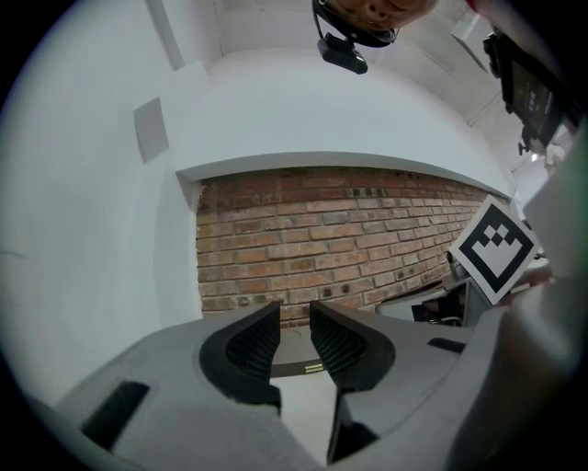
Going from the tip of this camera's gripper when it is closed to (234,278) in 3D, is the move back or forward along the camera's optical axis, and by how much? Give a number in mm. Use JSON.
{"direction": "forward", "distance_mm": 386}

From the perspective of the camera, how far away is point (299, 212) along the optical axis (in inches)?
22.36

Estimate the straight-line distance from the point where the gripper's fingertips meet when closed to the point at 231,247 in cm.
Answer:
48.3

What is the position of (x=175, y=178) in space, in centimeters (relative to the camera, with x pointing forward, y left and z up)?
(41.7, 45.8, 21.6)

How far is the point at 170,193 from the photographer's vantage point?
39.0 centimetres

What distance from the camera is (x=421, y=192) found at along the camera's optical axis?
2.122 ft

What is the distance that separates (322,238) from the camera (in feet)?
1.81

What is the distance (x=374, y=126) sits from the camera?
51.7cm

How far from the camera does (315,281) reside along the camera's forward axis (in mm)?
514

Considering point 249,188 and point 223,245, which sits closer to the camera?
point 223,245

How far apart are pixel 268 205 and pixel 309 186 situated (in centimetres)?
19.9

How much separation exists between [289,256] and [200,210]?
442 mm

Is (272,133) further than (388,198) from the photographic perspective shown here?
No

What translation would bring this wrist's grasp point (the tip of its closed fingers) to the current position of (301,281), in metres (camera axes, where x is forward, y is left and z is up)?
(0.401, -0.020, -0.126)

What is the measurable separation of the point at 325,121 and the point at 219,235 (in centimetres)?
65.8

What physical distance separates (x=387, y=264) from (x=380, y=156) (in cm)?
47.6

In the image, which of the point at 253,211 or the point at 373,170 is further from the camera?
the point at 373,170

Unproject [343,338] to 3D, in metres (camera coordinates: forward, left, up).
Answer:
(0.062, -0.026, -0.057)

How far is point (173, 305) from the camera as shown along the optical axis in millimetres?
332

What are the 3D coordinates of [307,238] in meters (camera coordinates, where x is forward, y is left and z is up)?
(0.547, -0.051, -0.019)

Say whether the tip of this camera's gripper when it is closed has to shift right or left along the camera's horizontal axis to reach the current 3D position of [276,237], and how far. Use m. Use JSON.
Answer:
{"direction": "left", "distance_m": 0.080}

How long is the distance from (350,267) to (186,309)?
2.123ft

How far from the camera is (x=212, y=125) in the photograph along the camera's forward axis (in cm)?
45.1

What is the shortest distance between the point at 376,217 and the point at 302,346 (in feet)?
1.94

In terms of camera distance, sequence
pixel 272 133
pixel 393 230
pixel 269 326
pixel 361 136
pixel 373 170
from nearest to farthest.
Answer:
pixel 269 326 < pixel 272 133 < pixel 361 136 < pixel 393 230 < pixel 373 170

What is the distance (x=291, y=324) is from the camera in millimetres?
473

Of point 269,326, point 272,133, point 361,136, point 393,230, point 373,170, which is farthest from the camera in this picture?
point 373,170
